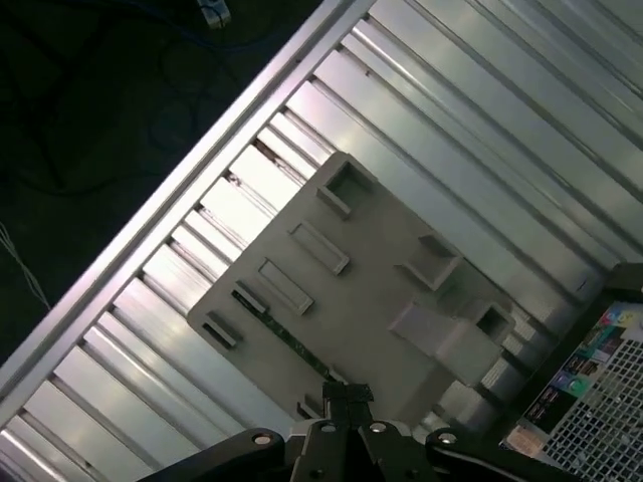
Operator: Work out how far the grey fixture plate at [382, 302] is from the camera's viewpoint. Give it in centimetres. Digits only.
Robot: 35.4
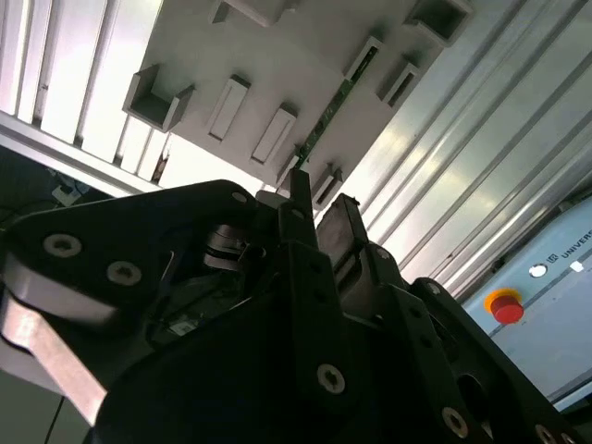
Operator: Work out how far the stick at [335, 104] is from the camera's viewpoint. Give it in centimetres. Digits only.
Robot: 31.5
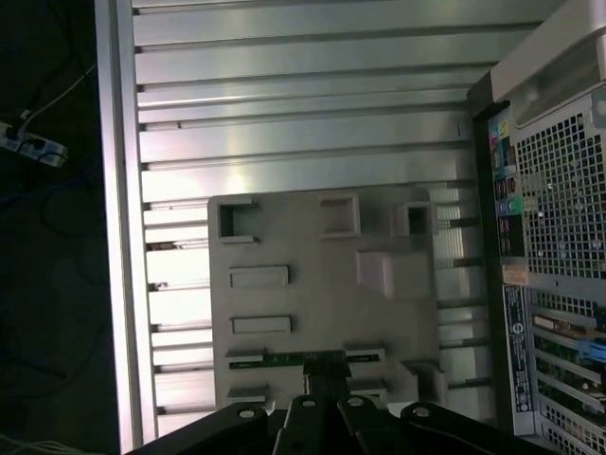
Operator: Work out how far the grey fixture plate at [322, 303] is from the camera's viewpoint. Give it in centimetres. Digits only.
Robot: 35.9
